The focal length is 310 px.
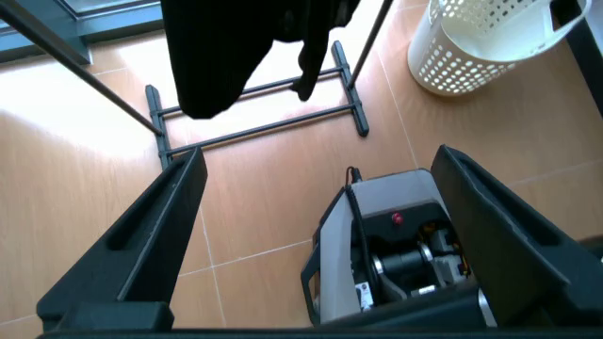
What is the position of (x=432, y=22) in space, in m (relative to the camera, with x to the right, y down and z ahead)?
(0.435, -0.469, 0.973)

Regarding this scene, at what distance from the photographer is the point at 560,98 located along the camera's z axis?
1.282 meters

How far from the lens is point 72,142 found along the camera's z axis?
117.0cm

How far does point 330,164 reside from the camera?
1177 mm

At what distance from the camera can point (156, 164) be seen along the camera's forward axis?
1.161 metres

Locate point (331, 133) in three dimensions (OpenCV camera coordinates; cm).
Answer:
(13.1, -13.7, 120.4)

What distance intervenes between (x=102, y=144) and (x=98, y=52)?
0.397 m

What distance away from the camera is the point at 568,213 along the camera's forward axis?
1.162m

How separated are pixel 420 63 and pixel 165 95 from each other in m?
1.009

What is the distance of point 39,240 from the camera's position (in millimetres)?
1092

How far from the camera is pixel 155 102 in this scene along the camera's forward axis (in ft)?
3.904

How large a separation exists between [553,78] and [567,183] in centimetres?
46.2

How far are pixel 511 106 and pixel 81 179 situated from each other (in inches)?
68.52

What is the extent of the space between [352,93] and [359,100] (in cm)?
3.7

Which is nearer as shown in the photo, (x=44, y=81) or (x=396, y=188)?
(x=396, y=188)

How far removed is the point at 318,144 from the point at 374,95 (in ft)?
1.022

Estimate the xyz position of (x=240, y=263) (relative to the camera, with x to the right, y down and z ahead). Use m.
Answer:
(-0.206, 0.345, 1.096)

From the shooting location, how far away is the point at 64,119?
119.0 centimetres

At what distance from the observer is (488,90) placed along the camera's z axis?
4.176 feet
